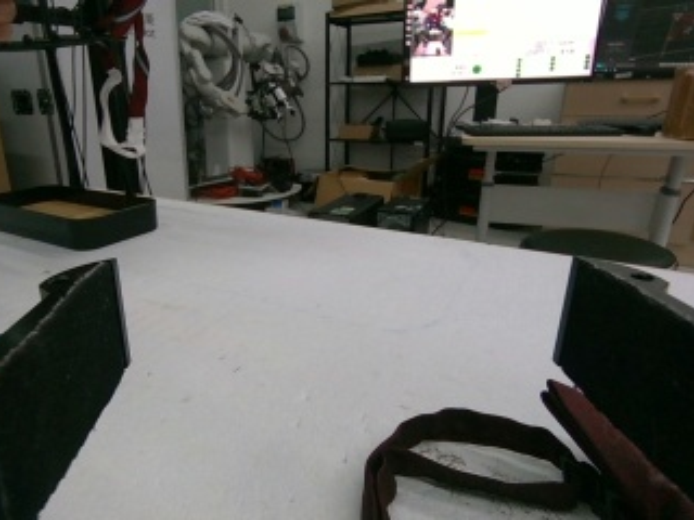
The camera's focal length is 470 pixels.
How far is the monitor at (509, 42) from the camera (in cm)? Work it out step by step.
Physical span: about 58.9 cm
Endpoints: (404, 42), (595, 42)
Span in pixels = 595 - 404 = 191 px
Depth = focal length * physical span / span in pixels = 470 * 58.9 / 191 = 144.9 cm
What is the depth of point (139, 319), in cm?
29.9
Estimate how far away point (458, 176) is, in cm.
275.2
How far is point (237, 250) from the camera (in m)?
0.427
